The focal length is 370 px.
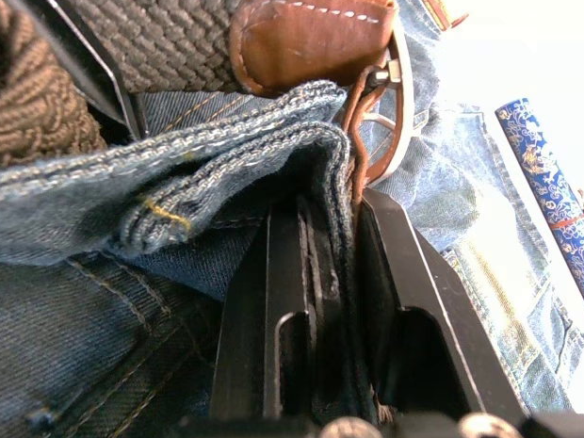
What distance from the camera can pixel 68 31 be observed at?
6.5cm

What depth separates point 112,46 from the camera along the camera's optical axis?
0.246 feet

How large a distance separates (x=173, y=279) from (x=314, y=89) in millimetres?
56

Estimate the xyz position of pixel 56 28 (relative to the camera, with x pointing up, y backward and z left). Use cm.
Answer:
(3.4, -6.5, 4.2)

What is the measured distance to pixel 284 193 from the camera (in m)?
0.09

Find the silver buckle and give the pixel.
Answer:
(395, 107)

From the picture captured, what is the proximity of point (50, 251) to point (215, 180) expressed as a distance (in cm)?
3.4

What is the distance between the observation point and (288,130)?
7.2 cm

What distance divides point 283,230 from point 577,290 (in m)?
0.53

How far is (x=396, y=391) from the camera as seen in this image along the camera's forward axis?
63mm

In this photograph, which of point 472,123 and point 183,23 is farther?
point 472,123

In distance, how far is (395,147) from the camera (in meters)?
0.09

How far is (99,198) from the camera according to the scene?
60 mm

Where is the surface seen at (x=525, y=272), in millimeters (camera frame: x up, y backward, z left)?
(-47, -322, -207)

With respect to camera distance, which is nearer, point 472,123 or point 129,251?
point 129,251

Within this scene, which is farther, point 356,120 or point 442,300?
point 356,120

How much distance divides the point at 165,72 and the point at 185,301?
5.5 cm

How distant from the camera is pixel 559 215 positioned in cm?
45.0
